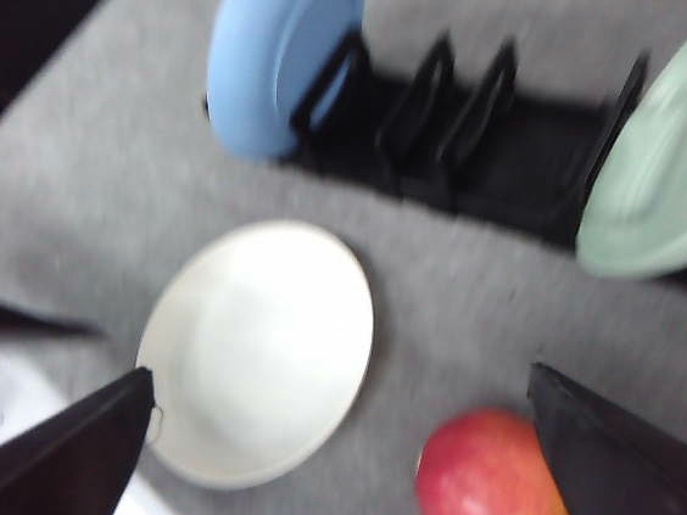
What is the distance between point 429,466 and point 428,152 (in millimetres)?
244

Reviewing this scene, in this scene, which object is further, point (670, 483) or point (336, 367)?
point (336, 367)

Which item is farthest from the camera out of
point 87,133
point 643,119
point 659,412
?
point 87,133

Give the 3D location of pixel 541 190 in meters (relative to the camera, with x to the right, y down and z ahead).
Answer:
(0.139, -0.047, 0.389)

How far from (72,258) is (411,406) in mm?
399

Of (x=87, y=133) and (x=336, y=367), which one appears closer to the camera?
(x=336, y=367)

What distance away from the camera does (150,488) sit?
16.39 inches

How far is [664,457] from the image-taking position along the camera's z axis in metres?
0.08

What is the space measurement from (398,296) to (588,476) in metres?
0.31

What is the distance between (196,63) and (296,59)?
0.30 metres

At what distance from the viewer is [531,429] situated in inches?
11.56

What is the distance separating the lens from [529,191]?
0.39 m

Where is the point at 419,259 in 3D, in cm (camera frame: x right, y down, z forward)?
(5.7, 0.2, 41.2)

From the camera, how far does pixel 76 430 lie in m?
0.09

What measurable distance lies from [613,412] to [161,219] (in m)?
0.51

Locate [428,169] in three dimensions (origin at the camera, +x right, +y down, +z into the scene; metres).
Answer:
(0.066, -0.068, 0.429)

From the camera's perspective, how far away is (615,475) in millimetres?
91

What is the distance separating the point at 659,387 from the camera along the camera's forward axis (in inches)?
12.31

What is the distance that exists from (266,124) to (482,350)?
22.2 cm

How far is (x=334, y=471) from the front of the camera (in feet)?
1.20

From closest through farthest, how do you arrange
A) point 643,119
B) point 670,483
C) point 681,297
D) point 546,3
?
point 670,483
point 681,297
point 643,119
point 546,3

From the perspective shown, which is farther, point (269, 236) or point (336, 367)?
point (269, 236)

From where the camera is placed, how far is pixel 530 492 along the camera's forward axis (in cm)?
26.3
